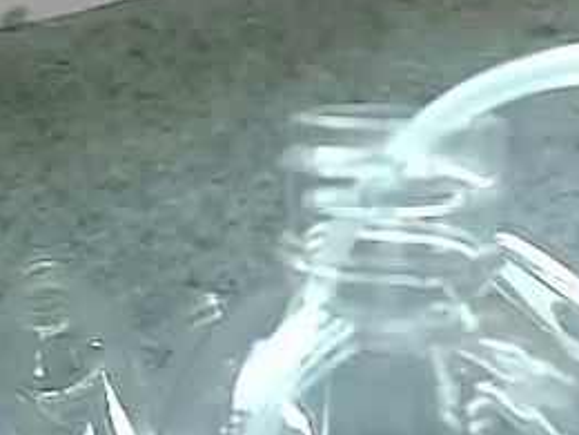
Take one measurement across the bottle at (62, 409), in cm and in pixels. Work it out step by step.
Actual span ≈ 3.9 cm
Endpoints: (1, 422), (136, 394)
Span in pixels = √((136 - 1)² + (422 - 394)²) = 138 px
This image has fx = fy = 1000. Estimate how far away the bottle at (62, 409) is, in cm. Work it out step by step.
Distance from the camera = focal length × actual span / span in pixels = 1000 × 3.9 / 138 = 28.3 cm
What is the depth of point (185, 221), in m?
0.356
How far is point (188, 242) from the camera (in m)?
0.348
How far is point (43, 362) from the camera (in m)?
0.300
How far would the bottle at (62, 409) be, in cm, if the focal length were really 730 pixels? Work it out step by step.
Distance from the camera = focal length × actual span / span in pixels = 730 × 3.9 / 138 = 20.6 cm
